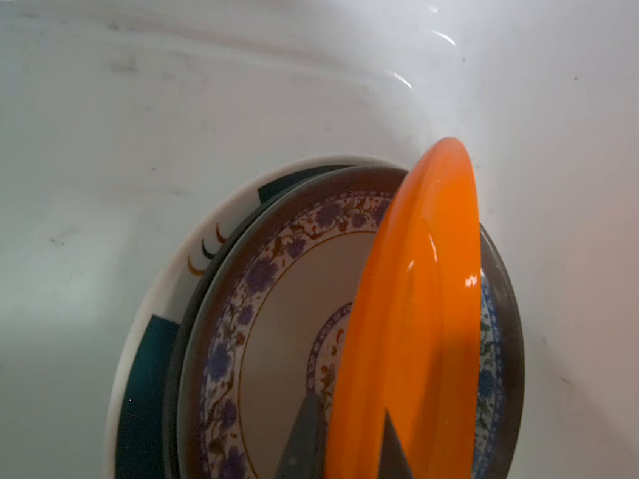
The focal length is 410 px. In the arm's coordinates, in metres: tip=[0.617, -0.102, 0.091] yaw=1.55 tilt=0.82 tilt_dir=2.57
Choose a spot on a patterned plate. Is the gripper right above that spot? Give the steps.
Patterned plate: pixel (274, 329)
Spot straight below the gripper: (265, 365)
Gap right in the picture ≈ 0.002 m
Gap up in the picture ≈ 0.011 m
Picture right, in the arm's axes = (cos(yaw), sin(yaw)) = (cos(1.55), sin(1.55)) = (0.021, 1.000)
Picture up, in the arm's axes = (-sin(yaw), cos(yaw)) = (-1.000, 0.021)
Move = gap right · picture right + gap up · picture up = 0.002 · (0.021, 1.000) + 0.011 · (-1.000, 0.021) = (-0.011, 0.002) m
New position = tip + move = (0.617, -0.102) + (-0.011, 0.002) = (0.606, -0.100) m
Length of the move = √((-0.011)² + 0.002²) = 0.011 m
Lined up (within 0.02 m)? 0.011 < 0.02, so yes
